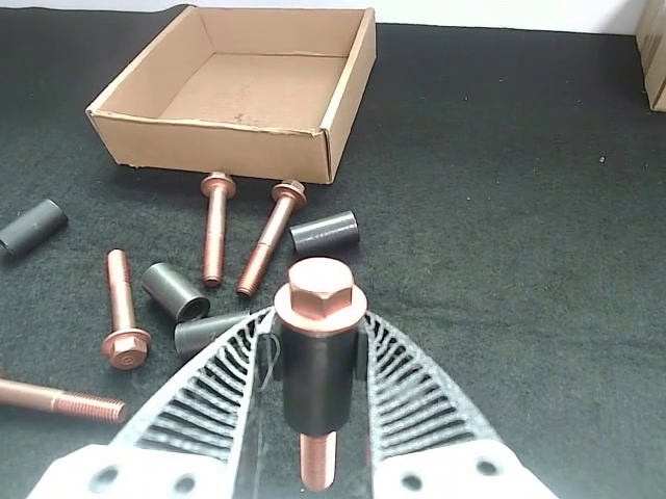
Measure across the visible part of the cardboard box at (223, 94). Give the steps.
Real size ≈ 17.8 cm
Endpoints: (100, 94), (361, 96)
Size in pixels = √((361 − 100)² + (96 − 94)²) = 261 px
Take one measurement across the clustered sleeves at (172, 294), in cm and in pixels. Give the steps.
Real size ≈ 1.8 cm
Endpoints: (161, 306), (188, 280)
Size in pixels = √((188 − 161)² + (306 − 280)²) = 37 px
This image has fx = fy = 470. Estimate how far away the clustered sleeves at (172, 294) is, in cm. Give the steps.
Distance = focal length × real size / size in pixels = 470 × 1.8 / 37 = 22.9 cm
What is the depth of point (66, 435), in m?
0.213
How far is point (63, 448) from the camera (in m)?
0.209
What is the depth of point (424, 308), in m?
0.237
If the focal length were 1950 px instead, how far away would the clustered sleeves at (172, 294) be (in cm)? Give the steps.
Distance = focal length × real size / size in pixels = 1950 × 1.8 / 37 = 94.9 cm
